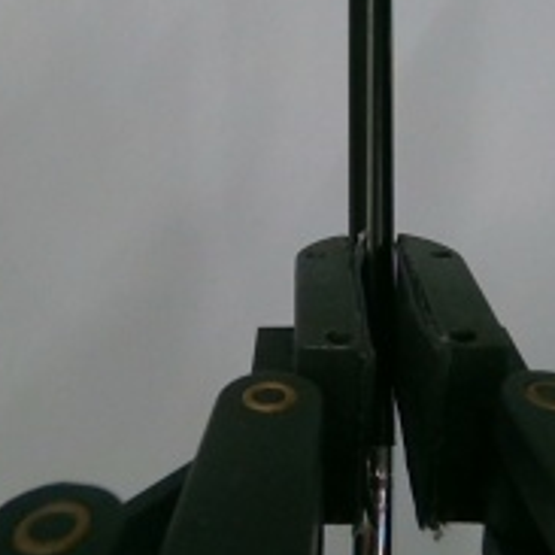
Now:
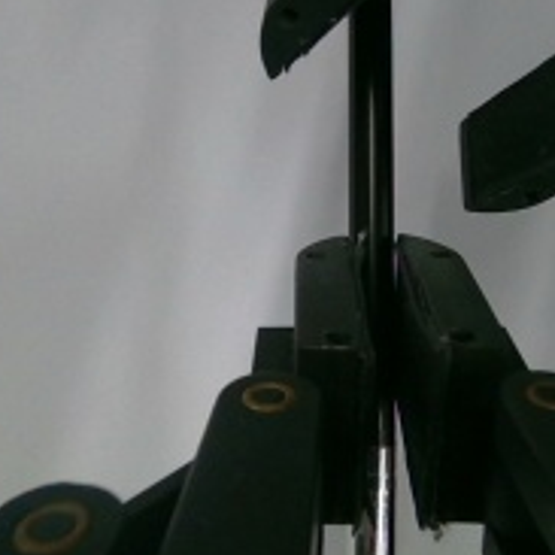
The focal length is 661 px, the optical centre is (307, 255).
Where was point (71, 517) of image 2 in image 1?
on the gripper
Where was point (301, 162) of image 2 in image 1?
out of view
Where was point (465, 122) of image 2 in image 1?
moved
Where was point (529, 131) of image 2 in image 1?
moved
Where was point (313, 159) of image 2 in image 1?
out of view
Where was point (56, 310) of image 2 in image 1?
[408, 55]
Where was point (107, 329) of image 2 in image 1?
[450, 82]
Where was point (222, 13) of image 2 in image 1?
out of view
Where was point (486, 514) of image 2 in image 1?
on the gripper
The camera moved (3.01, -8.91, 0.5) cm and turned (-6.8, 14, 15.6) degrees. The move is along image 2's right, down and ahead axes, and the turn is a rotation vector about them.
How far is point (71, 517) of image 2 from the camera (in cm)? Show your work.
Match in image 1: it moves with the camera, so can't triangulate
Depth ≈ 5.7 cm
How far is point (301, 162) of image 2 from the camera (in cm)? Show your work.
Match in image 1: out of view, so can't triangulate
Depth ≈ 18.3 cm
